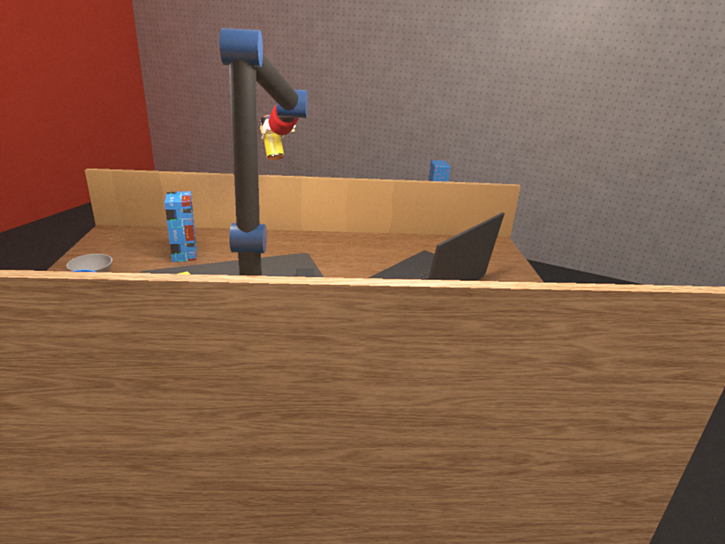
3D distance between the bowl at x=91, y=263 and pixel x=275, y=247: 0.53 metres
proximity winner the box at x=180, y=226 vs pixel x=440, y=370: Pixel x=440, y=370
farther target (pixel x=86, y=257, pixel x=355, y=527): Pixel x=86, y=257
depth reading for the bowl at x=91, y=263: 1.45 metres
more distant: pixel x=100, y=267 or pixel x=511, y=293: Pixel x=100, y=267
